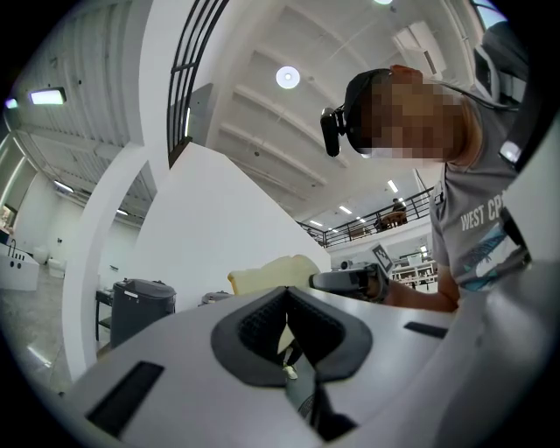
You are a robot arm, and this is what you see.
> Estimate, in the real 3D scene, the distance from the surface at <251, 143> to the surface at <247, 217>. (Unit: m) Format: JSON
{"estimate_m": 4.015}
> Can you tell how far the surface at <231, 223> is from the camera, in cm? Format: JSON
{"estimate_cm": 219.0}
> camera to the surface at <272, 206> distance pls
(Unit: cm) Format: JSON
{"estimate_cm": 285.6}
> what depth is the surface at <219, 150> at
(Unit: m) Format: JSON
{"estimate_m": 4.995}
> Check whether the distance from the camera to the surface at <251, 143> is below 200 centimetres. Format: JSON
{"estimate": false}
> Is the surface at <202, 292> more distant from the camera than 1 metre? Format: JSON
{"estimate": true}
